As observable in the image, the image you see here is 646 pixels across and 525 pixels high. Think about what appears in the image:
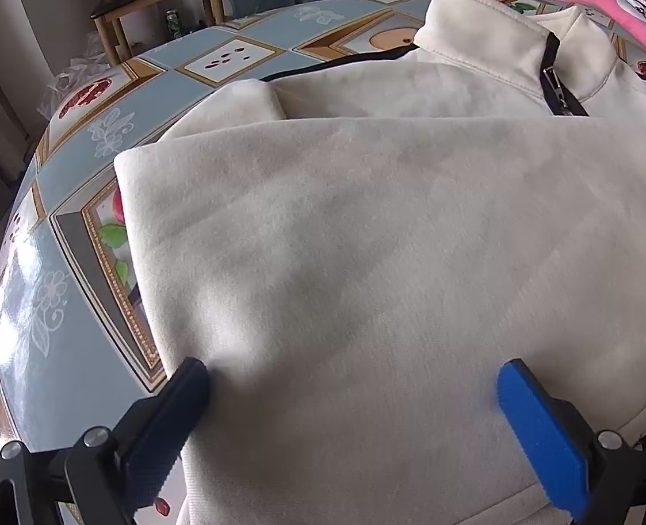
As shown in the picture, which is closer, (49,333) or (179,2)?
(49,333)

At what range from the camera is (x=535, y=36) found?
0.587ft

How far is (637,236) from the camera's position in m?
0.128

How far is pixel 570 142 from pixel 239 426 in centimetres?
21.2

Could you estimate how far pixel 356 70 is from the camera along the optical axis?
0.654 ft

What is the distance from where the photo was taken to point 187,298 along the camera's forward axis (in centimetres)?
12.3

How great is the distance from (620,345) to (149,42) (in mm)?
1750

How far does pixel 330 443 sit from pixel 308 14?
360mm

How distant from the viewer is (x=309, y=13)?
0.293m

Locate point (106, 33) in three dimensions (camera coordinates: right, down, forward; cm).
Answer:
(-66.0, -67.9, 74.5)

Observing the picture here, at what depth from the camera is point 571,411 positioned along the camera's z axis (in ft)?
0.231

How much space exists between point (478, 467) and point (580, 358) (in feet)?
0.200

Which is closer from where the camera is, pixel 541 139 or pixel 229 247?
pixel 229 247

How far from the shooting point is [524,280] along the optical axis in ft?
0.402

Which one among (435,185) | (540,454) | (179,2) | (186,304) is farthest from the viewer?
(179,2)

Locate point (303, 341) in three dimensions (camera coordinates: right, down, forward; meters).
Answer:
(-0.006, 0.025, 0.112)

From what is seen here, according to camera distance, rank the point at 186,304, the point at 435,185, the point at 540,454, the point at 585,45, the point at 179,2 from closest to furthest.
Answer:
the point at 540,454 < the point at 186,304 < the point at 435,185 < the point at 585,45 < the point at 179,2

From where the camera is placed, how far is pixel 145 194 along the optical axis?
147 mm

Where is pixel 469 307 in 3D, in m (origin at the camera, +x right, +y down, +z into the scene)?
(0.052, 0.016, 0.117)

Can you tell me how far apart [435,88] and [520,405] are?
17.9 centimetres

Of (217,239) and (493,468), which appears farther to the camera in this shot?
(217,239)

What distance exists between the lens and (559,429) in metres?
0.065

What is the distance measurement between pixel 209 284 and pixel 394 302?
6.6 centimetres
